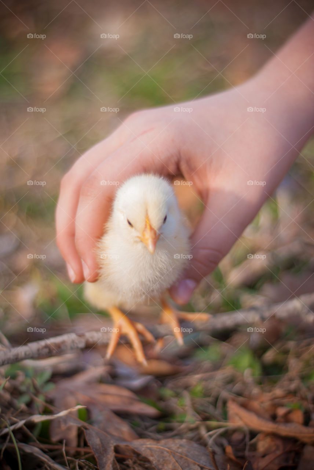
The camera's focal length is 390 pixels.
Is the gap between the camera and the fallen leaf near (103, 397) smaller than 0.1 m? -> No
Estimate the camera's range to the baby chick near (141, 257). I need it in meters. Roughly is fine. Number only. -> 0.18
